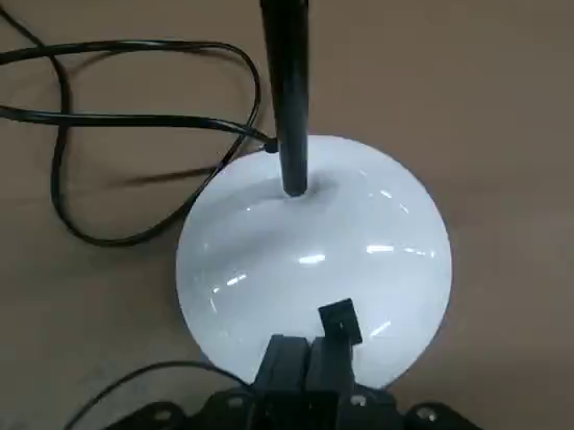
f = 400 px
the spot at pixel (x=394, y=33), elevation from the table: 0mm.
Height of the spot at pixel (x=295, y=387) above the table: 88mm.
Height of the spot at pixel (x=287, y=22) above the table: 136mm.
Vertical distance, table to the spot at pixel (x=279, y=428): 83mm.
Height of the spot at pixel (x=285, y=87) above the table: 113mm.
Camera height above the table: 209mm.
